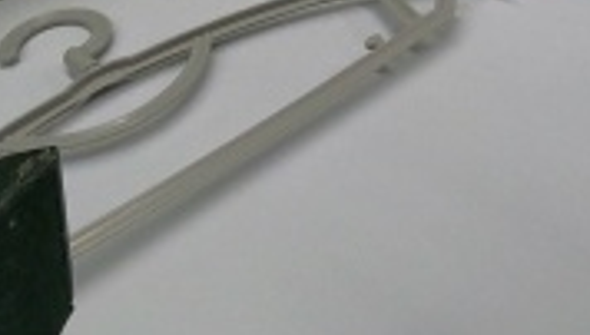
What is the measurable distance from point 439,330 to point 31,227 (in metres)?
0.197

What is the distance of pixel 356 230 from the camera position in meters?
0.294

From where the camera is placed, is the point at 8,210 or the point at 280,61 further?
the point at 280,61

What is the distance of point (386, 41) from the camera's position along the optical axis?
37.9 cm

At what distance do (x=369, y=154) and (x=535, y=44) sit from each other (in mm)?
114

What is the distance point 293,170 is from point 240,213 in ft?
0.105

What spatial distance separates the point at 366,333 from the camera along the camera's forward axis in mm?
261

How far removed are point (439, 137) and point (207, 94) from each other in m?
0.118

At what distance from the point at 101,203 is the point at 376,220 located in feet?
0.394

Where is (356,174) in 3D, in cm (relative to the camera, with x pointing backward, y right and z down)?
(-31.5, 2.7, 0.3)

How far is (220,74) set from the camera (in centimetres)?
37.2

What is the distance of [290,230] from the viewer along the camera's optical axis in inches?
11.70

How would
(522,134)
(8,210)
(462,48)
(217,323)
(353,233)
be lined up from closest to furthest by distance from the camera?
(8,210) < (217,323) < (353,233) < (522,134) < (462,48)

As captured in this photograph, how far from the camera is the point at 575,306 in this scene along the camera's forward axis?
0.260m

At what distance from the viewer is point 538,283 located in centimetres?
26.8

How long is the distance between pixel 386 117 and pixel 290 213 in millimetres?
71

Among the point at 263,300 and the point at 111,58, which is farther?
the point at 111,58

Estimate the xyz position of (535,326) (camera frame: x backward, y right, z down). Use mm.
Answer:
(-256, 85, 56)

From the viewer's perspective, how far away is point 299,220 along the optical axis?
300mm

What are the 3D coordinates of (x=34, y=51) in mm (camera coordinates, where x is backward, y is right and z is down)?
(-405, -147, -66)

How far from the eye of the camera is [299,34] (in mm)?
390

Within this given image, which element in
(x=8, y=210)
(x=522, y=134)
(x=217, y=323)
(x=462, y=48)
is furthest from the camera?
(x=462, y=48)

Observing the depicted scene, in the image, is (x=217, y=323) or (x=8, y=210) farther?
(x=217, y=323)
